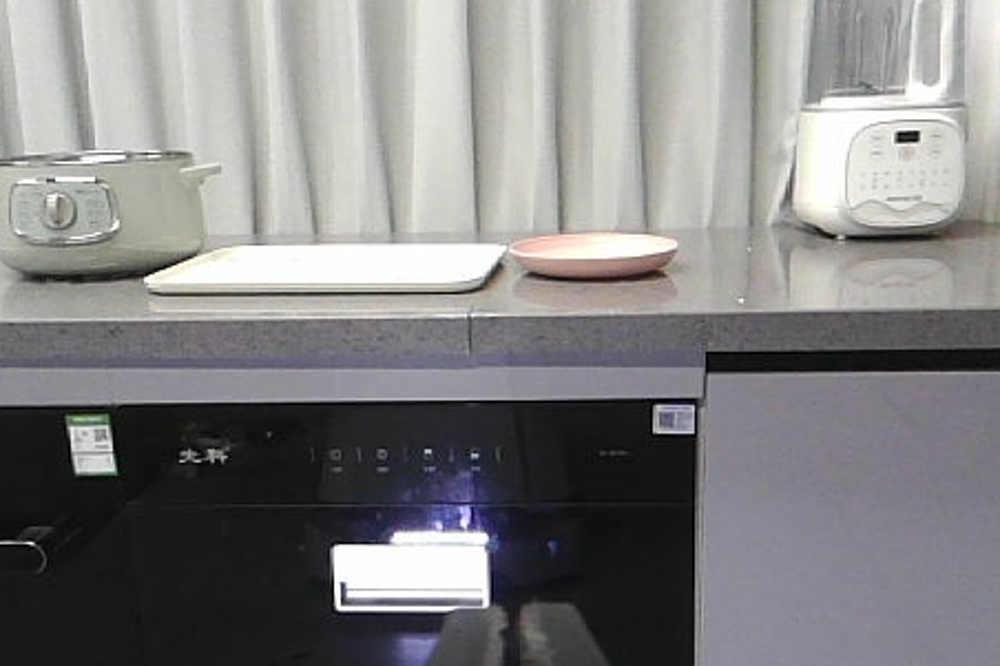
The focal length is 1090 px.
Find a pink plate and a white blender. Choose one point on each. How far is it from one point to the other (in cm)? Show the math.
Pink plate: at (627, 257), depth ≈ 119.5 cm
White blender: at (881, 147), depth ≈ 139.6 cm
Offset in the image plane ≈ 38.2 cm
Depth offset = 139.6 - 119.5 = 20.1 cm
Distance = √(offset in the image plane² + depth offset²) = √(38.2² + 20.1²) = 43.2 cm
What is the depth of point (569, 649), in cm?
10.4
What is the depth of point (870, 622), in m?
1.134
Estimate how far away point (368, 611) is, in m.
1.172
